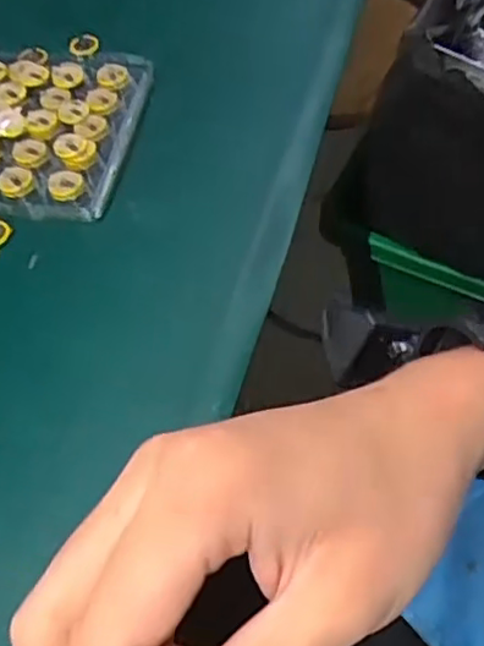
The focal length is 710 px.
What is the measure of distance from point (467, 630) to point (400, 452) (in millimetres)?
294

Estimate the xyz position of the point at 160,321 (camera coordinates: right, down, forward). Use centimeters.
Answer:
(-4.3, 0.0, 39.8)

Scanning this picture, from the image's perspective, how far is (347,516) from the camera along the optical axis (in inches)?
7.20

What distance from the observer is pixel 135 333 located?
39.4 cm

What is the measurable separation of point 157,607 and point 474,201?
42.1 cm

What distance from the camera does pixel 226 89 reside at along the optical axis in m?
1.079

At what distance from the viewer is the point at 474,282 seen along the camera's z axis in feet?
1.878

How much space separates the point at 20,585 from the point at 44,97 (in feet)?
1.017

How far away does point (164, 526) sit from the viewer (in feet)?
0.550

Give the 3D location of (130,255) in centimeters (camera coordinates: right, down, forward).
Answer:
(-6.3, -3.8, 42.7)

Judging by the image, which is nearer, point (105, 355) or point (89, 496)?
point (89, 496)

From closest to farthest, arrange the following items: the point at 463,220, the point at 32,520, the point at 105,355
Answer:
the point at 32,520
the point at 105,355
the point at 463,220

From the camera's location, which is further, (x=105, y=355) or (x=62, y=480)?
(x=105, y=355)

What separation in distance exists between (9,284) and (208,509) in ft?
0.942

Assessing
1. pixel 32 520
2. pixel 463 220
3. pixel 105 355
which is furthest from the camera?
pixel 463 220

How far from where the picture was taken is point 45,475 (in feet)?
1.152

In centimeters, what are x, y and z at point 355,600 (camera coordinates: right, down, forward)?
(3.0, 7.3, 18.1)

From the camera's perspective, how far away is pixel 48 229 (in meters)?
0.436

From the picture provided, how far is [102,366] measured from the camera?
0.386 meters

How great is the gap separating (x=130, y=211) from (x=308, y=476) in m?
0.298

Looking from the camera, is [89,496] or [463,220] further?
[463,220]

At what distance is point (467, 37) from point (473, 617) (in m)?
0.525

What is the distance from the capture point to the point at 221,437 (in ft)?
0.584
